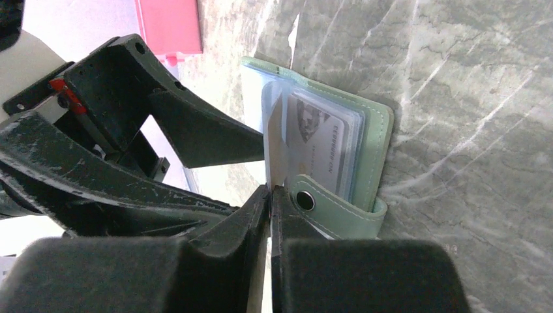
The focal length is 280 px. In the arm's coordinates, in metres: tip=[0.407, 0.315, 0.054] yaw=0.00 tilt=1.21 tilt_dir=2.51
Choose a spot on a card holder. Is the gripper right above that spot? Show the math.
Card holder: pixel (346, 220)
Spot straight below the gripper: (319, 181)
Offset right in the image ≈ 0.031 m
Offset up in the image ≈ -0.008 m
Image right, in the arm's axes = (cos(yaw), sin(yaw)) = (cos(0.00), sin(0.00)) = (1.000, 0.000)
Image up, in the arm's axes = (-sin(yaw), cos(yaw)) = (0.000, 1.000)
Move = offset right · image right + offset up · image up = 0.031 · (1.000, 0.000) + (-0.008) · (0.000, 1.000) = (0.031, -0.008) m
Target = tip + move = (0.407, 0.315) + (0.031, -0.008) = (0.438, 0.307) m
Length of the move = √(0.031² + (-0.008)²) = 0.032 m
Lined up (within 0.02 m)? 0.032 ≥ 0.02, so no
